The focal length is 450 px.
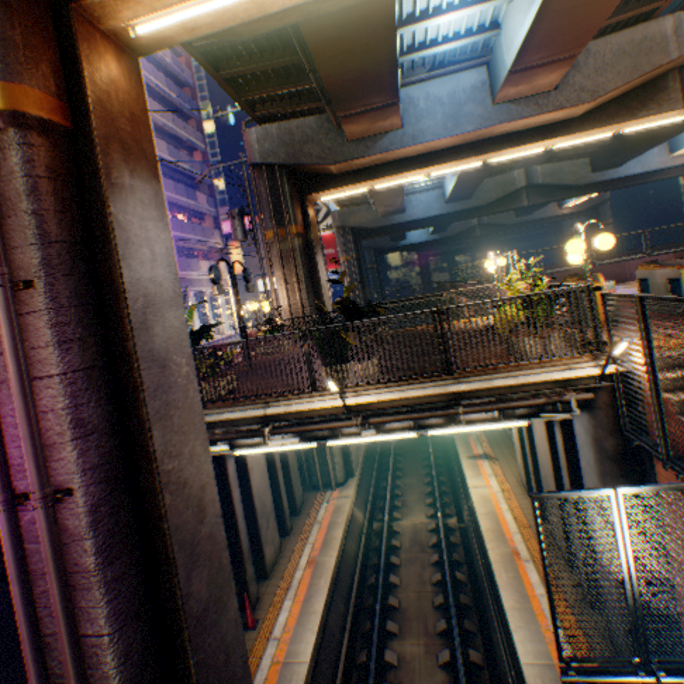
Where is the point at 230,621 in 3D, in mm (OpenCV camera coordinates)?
(-1818, 4416, 7461)

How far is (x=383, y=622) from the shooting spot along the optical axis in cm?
1316

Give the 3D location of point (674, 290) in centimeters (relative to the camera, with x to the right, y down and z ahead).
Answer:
(730, -119, 1048)

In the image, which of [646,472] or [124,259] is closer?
[124,259]

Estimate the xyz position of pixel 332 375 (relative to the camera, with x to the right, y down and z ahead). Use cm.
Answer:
(-20, 59, 861)

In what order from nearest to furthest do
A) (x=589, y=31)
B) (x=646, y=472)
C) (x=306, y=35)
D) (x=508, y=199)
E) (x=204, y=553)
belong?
1. (x=204, y=553)
2. (x=646, y=472)
3. (x=306, y=35)
4. (x=589, y=31)
5. (x=508, y=199)

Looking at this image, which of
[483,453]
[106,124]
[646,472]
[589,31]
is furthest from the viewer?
[483,453]

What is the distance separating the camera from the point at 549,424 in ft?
40.0

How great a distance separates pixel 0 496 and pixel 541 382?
324 inches

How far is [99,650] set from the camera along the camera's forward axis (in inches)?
220

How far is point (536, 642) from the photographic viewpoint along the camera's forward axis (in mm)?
10517

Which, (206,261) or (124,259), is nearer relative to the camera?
(124,259)

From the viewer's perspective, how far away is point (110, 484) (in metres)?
5.63

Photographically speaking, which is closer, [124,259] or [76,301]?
[76,301]

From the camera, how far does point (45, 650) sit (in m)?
5.46

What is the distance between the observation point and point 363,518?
62.1 ft

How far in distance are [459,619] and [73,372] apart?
12088 millimetres

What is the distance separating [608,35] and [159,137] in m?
32.7

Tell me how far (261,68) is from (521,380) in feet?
38.4

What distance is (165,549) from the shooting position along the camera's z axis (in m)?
6.18

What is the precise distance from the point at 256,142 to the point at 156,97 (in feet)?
84.8

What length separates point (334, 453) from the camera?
1963cm

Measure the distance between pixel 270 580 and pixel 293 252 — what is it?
1166 centimetres
